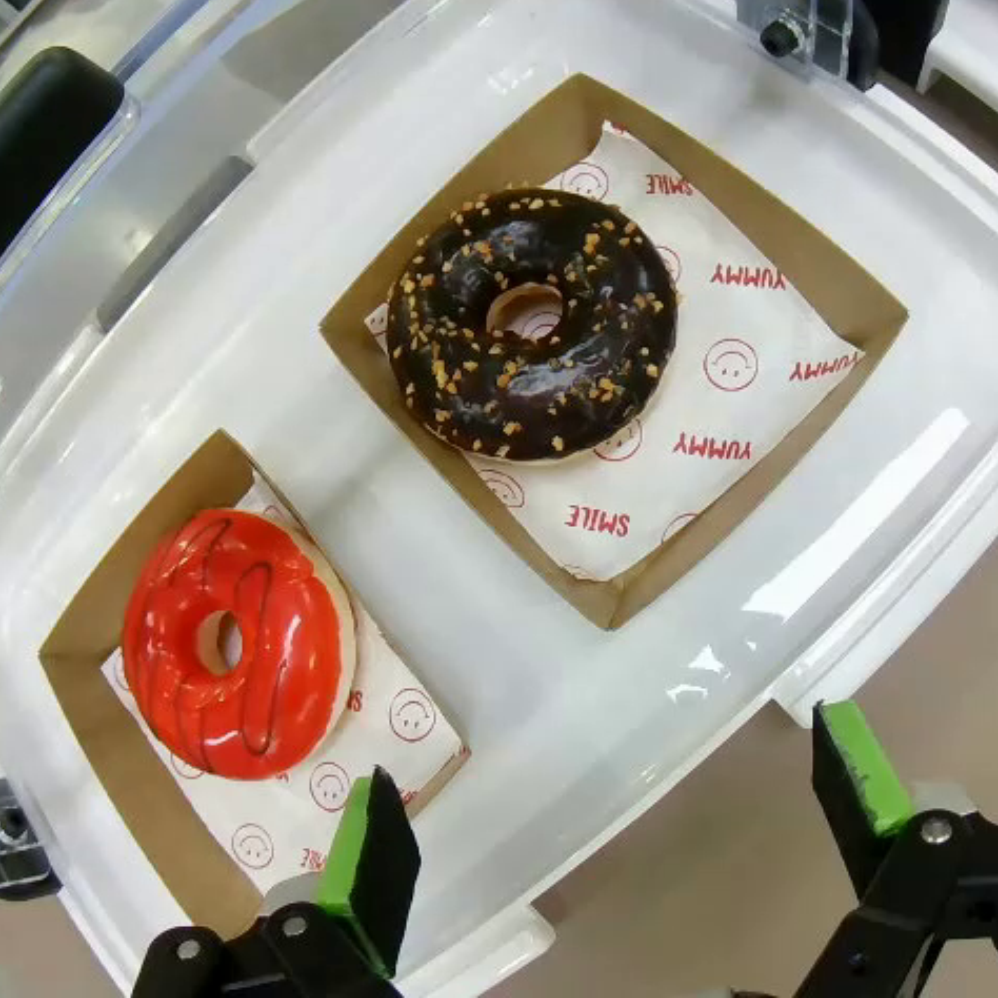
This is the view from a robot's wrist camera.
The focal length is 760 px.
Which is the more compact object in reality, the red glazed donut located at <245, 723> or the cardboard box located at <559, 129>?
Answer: The red glazed donut
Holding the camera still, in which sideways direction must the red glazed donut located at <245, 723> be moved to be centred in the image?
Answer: Right
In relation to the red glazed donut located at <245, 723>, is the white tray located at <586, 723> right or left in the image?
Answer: Right
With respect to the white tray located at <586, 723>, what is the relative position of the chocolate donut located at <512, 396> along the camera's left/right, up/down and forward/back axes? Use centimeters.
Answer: 2.3 cm to the left, then 10.1 cm up, then 1.9 cm back
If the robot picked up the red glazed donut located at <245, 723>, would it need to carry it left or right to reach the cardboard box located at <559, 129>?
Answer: Right
